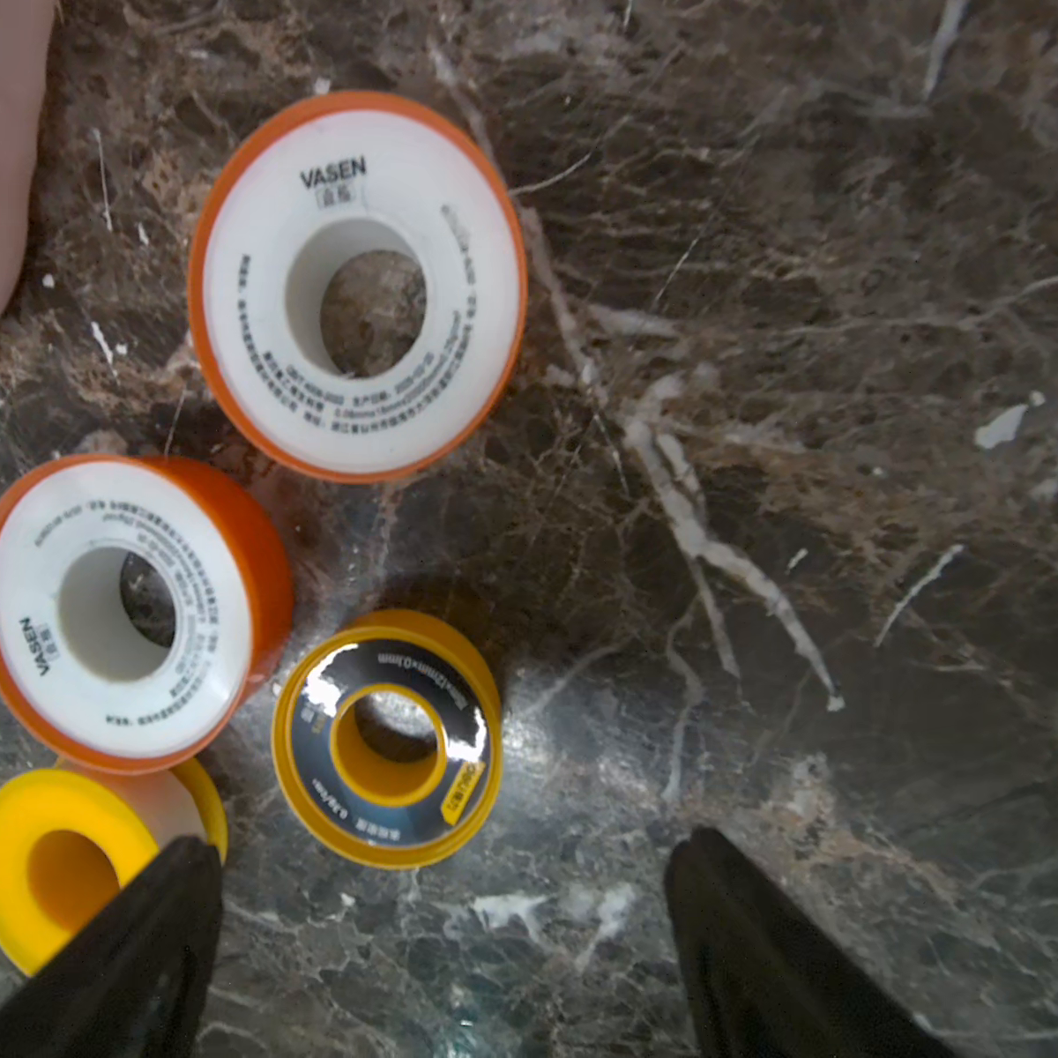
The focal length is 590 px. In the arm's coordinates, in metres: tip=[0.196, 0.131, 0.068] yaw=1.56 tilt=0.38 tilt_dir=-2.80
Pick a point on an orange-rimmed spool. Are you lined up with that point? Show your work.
Orange-rimmed spool: pixel (355, 174)
Spot straight below the gripper: (473, 736)
Offset right in the image ~ -0.025 m
Offset up in the image ~ 0.115 m
Image right, in the arm's axes = (cos(yaw), sin(yaw)) = (cos(1.56), sin(1.56)) = (0.011, 1.000)
Image up, in the arm's axes = (-sin(yaw), cos(yaw)) = (-1.000, 0.011)
Move = offset right * image right + offset up * image up = -0.025 * (0.011, 1.000) + 0.115 * (-1.000, 0.011) = (-0.115, -0.024) m
Goal = tip + move = (0.196, 0.131) + (-0.115, -0.024) = (0.081, 0.107) m
Length of the move = sqrt((-0.115)**2 + (-0.024)**2) = 0.117 m
Lined up (within 0.02 m)? 0.117 >= 0.02, so no
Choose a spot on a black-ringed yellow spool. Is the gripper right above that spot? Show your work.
Black-ringed yellow spool: pixel (397, 813)
Spot straight below the gripper: (473, 736)
Offset right in the image ~ -0.018 m
Offset up in the image ~ -0.019 m
Image right, in the arm's axes = (cos(yaw), sin(yaw)) = (cos(1.56), sin(1.56)) = (0.011, 1.000)
Image up, in the arm's axes = (-sin(yaw), cos(yaw)) = (-1.000, 0.011)
Move = offset right * image right + offset up * image up = -0.018 * (0.011, 1.000) + (-0.019) * (-1.000, 0.011) = (0.019, -0.018) m
Goal = tip + move = (0.196, 0.131) + (0.019, -0.018) = (0.215, 0.113) m
Length of the move = sqrt(0.019**2 + (-0.018)**2) = 0.026 m
Lined up (within 0.02 m)? 0.026 >= 0.02, so no
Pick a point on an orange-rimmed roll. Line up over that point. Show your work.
Orange-rimmed roll: pixel (126, 703)
Spot straight below the gripper: (473, 736)
Offset right in the image ~ -0.084 m
Offset up in the image ~ 0.005 m
Image right, in the arm's axes = (cos(yaw), sin(yaw)) = (cos(1.56), sin(1.56)) = (0.011, 1.000)
Image up, in the arm's axes = (-sin(yaw), cos(yaw)) = (-1.000, 0.011)
Move = offset right * image right + offset up * image up = -0.084 * (0.011, 1.000) + 0.005 * (-1.000, 0.011) = (-0.006, -0.084) m
Goal = tip + move = (0.196, 0.131) + (-0.006, -0.084) = (0.190, 0.047) m
Length of the move = sqrt((-0.006)**2 + (-0.084)**2) = 0.084 m
Lined up to begin with (within 0.02 m)? 0.084 >= 0.02, so no
